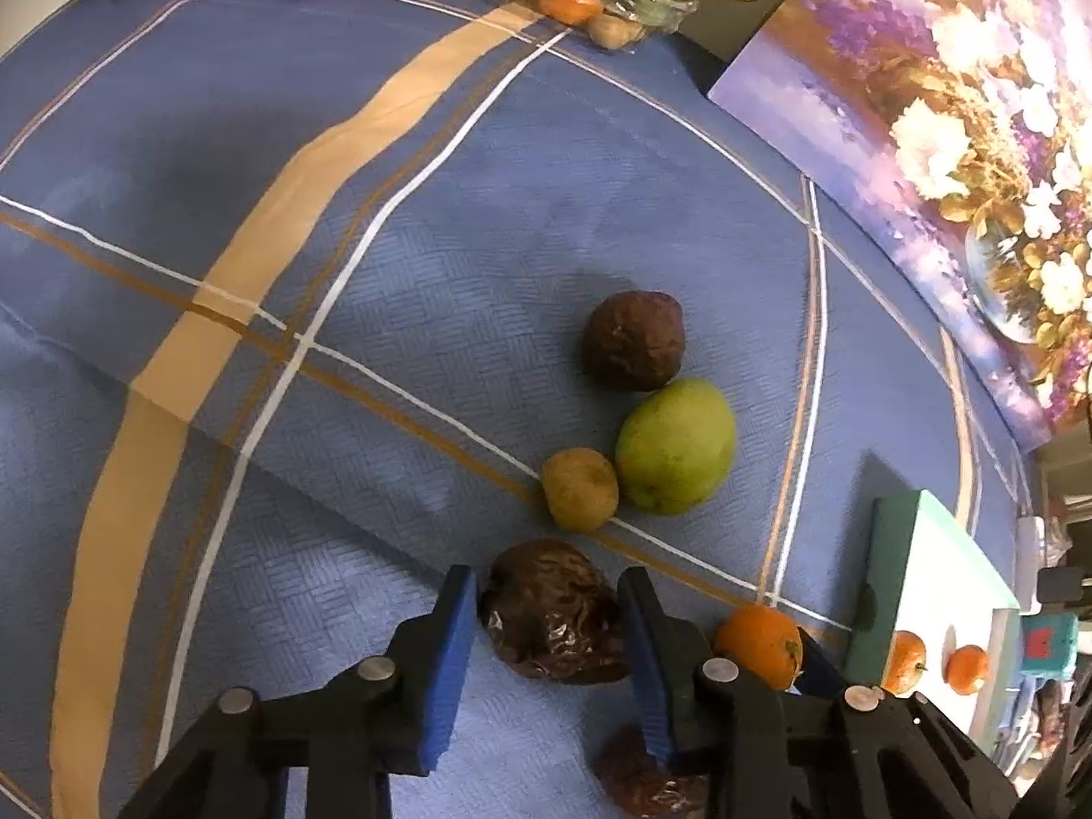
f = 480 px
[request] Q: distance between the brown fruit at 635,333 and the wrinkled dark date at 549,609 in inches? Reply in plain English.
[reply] The brown fruit at 635,333 and the wrinkled dark date at 549,609 are 3.3 inches apart.
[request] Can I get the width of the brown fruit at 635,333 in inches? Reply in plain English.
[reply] Measured across, the brown fruit at 635,333 comes to 1.3 inches.
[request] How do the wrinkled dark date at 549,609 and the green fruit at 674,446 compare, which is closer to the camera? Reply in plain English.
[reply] The nearer to the camera, of the wrinkled dark date at 549,609 and the green fruit at 674,446, is the wrinkled dark date.
